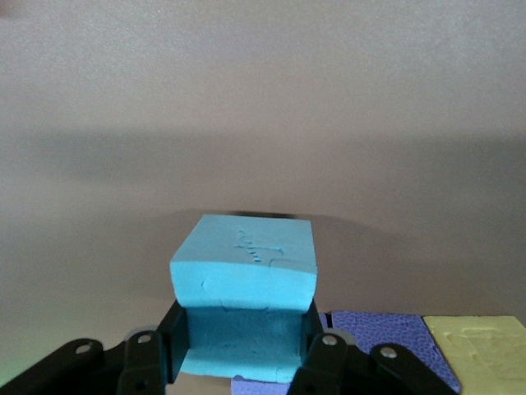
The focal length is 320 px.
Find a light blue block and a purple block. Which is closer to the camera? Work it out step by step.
Light blue block: at (243, 271), depth ≈ 12.9 cm
Purple block: at (371, 328), depth ≈ 20.4 cm
Comparison: 12.9 < 20.4
Answer: light blue block
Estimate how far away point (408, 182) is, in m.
0.187
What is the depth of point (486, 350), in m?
0.187
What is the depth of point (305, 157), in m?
0.189
